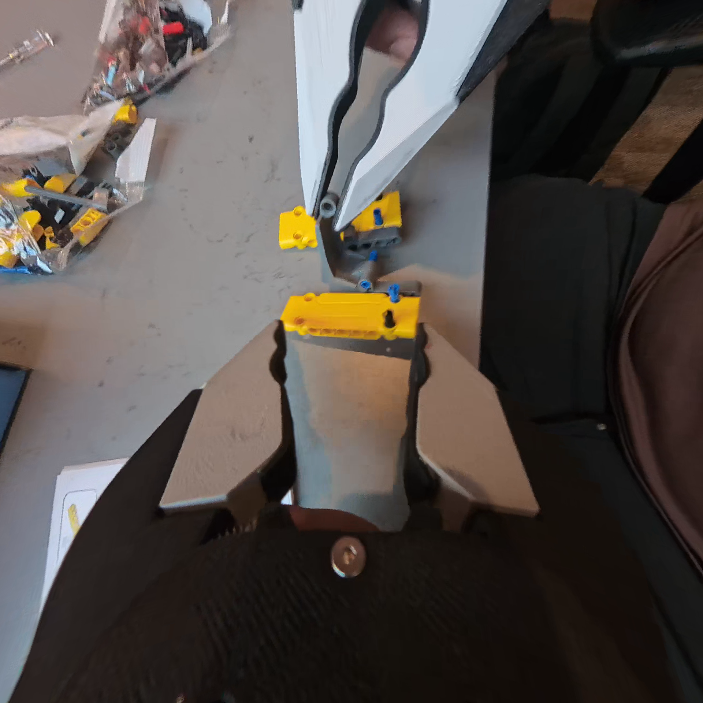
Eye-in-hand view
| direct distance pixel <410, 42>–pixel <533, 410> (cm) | 27.1 |
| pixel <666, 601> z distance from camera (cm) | 19.7 |
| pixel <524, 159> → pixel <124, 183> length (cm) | 75.6 |
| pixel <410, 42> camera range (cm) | 13.1 |
